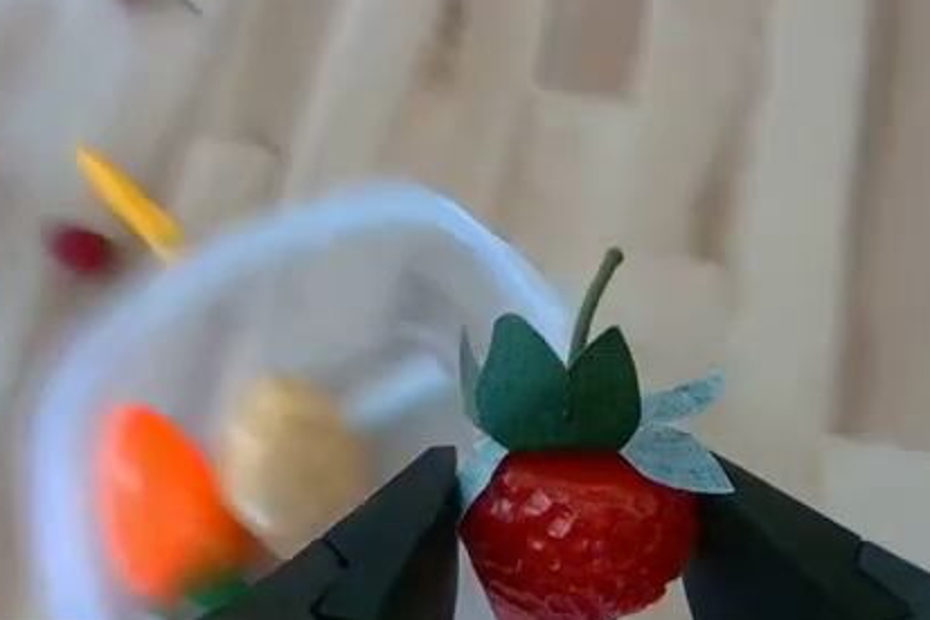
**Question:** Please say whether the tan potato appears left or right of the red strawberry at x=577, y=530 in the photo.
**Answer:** Left

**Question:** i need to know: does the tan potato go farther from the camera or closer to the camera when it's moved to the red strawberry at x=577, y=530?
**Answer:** Closer

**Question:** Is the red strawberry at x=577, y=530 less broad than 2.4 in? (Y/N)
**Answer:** Y

